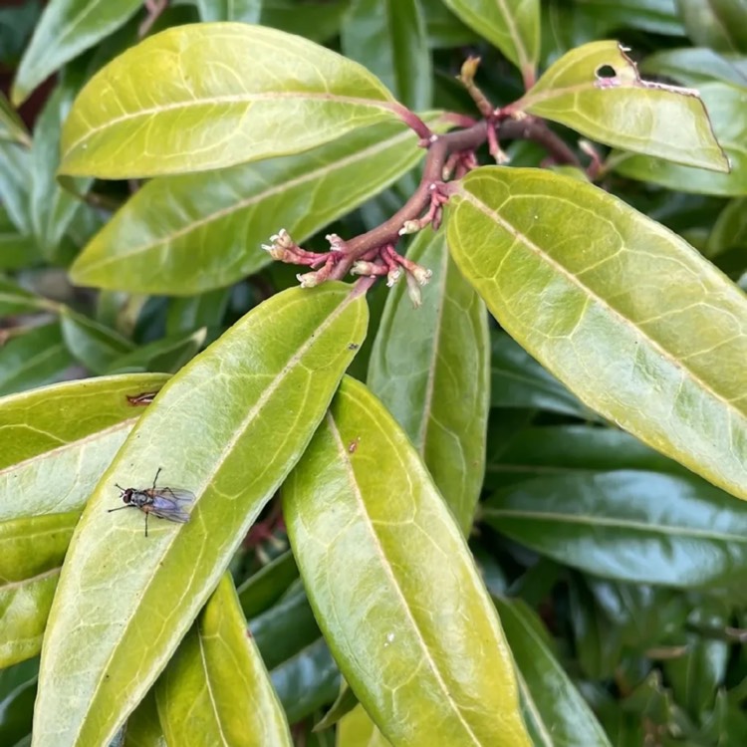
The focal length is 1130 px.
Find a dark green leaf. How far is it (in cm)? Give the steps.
Position in the image: (439, 373)
Opposite edges: (421, 233), (466, 532)
Size in the image = sqrt((466 - 421)^2 + (532 - 233)^2) = 302 px
Real size ≈ 3.7 cm
Depth = focal length * real size / size in the image = 1130 * 3.7 / 302 = 13.8 cm
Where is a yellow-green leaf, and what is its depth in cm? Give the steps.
Position in the image: (215, 104)
Opposite edges: (63, 127), (376, 80)
Size in the image = sqrt((376 - 63)^2 + (127 - 80)^2) = 317 px
Real size ≈ 3.7 cm
Depth = focal length * real size / size in the image = 1130 * 3.7 / 317 = 13.2 cm
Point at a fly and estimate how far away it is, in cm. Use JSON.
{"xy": [157, 502], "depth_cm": 11.0}
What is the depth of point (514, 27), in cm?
15.1
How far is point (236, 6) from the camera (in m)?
0.155
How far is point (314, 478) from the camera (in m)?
0.117
